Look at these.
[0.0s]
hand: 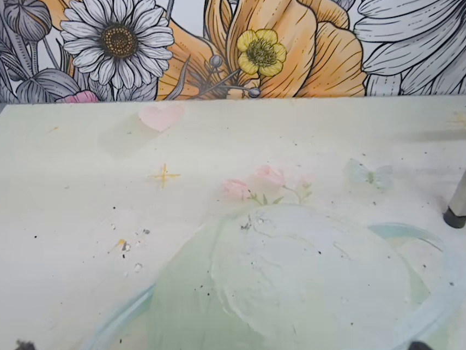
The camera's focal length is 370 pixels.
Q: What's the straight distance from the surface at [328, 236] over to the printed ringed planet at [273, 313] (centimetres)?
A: 7.9
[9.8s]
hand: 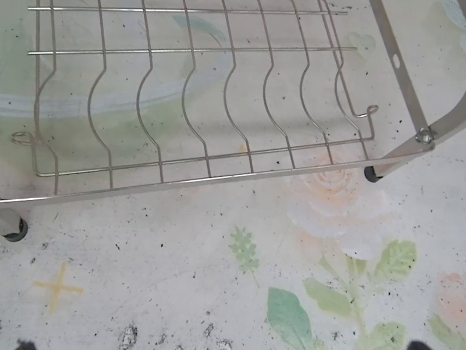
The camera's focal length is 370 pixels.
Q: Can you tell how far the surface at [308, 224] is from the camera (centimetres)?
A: 32.6
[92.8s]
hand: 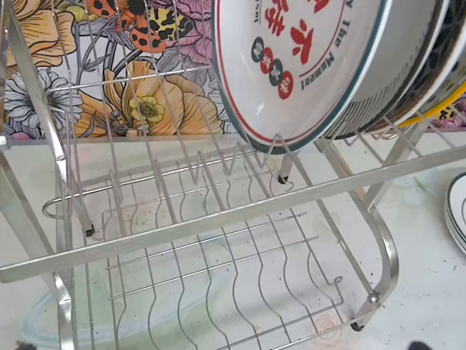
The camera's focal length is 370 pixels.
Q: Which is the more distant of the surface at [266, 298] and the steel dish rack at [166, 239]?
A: surface at [266, 298]
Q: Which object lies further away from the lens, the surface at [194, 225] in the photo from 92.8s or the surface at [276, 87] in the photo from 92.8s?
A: surface at [276, 87] in the photo from 92.8s
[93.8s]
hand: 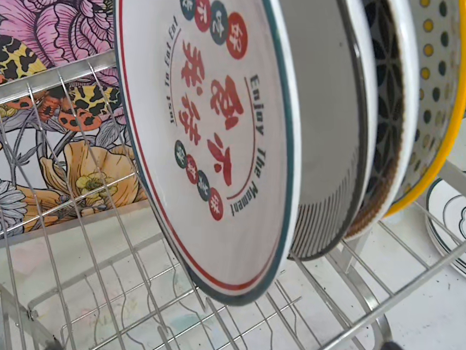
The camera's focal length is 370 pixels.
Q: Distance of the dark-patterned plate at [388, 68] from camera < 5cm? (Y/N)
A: N
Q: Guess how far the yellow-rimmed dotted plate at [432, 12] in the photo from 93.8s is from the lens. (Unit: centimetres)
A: 13.0
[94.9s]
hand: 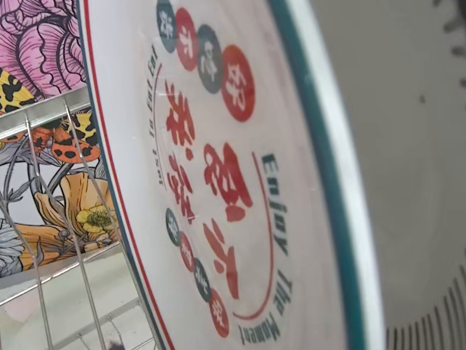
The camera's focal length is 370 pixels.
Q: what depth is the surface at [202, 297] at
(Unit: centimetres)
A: 16.8
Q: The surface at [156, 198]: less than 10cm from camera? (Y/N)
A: N
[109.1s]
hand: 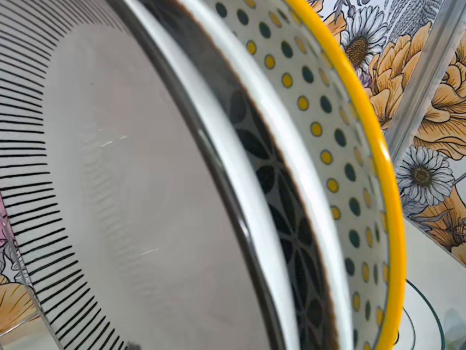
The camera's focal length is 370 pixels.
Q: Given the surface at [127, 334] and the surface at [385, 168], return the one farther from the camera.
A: surface at [127, 334]
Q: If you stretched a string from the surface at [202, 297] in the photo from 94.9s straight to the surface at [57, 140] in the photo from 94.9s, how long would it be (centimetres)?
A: 32.9
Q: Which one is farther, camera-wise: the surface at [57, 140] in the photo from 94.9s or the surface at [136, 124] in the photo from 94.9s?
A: surface at [57, 140] in the photo from 94.9s
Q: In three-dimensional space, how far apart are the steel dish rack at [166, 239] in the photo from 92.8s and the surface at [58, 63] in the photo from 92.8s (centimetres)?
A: 48.2
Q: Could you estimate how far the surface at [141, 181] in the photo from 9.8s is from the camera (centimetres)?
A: 29.7
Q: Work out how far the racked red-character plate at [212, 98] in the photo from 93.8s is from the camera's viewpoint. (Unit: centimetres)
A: 19.3
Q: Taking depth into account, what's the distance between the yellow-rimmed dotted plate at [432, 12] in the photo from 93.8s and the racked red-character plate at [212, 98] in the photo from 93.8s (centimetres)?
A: 10.5
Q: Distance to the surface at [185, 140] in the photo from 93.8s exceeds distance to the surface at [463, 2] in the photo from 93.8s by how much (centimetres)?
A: 10.7
